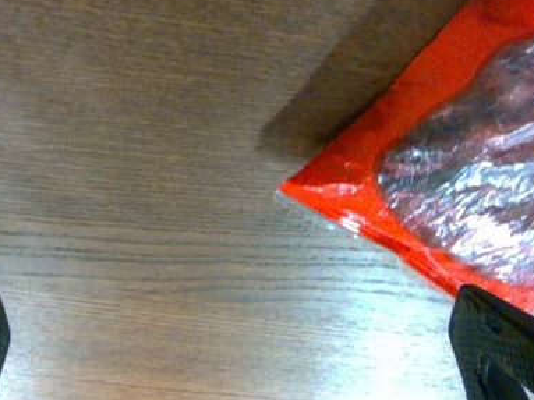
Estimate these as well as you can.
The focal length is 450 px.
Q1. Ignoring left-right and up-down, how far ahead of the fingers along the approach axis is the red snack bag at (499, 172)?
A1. 0.056 m

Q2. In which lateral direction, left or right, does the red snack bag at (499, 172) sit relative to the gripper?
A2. right

